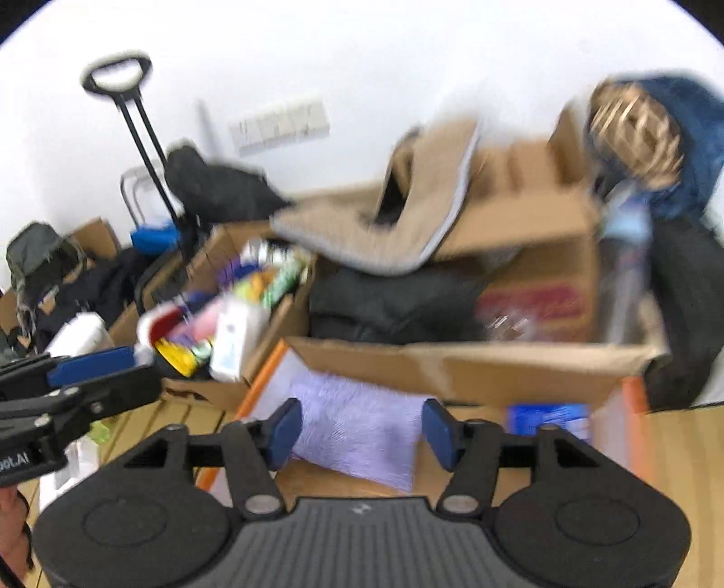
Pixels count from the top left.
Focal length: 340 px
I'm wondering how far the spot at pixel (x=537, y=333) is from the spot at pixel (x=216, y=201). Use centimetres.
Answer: 59.8cm
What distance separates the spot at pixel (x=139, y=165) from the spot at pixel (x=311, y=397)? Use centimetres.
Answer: 99.5cm
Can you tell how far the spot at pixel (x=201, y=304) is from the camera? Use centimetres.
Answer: 41.1cm
